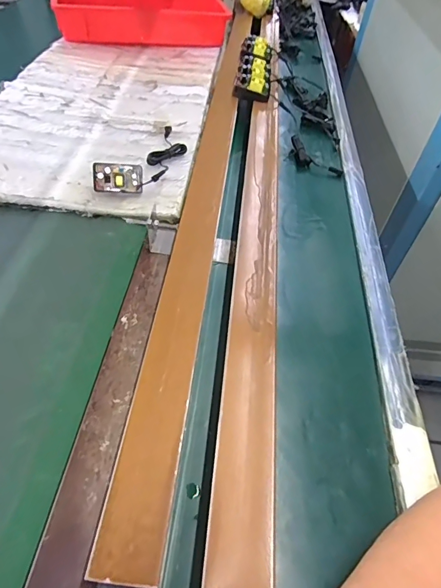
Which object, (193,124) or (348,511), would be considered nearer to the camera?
(348,511)

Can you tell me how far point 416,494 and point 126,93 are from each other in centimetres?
88.0

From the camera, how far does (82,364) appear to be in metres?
0.433

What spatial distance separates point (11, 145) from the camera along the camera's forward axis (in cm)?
67.4

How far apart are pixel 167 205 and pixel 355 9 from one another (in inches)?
52.89

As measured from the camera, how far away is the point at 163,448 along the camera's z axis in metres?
0.321

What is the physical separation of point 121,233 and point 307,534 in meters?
0.436

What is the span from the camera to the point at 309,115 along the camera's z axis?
85.1 cm

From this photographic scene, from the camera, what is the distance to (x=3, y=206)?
596 mm

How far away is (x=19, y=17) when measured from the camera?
145.1cm

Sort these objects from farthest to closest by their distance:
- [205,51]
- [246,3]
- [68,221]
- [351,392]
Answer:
[246,3], [205,51], [68,221], [351,392]

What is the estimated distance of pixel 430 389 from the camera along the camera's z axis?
1.332m

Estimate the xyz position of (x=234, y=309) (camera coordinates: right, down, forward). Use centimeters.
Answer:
(1.5, 1.6, 43.3)

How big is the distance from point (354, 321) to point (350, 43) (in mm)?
1250

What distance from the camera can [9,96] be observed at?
77.6 cm

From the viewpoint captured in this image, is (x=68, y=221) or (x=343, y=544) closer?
(x=343, y=544)

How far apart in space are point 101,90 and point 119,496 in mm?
829

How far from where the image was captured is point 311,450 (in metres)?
0.387

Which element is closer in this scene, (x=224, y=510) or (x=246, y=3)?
(x=224, y=510)

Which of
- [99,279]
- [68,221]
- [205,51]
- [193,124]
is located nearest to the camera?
[99,279]

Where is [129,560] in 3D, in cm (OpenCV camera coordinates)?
(-6.3, 18.4, 27.5)

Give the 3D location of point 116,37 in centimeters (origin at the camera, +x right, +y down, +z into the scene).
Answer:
(-26.9, -66.3, 103.0)

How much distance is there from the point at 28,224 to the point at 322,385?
1.520 feet
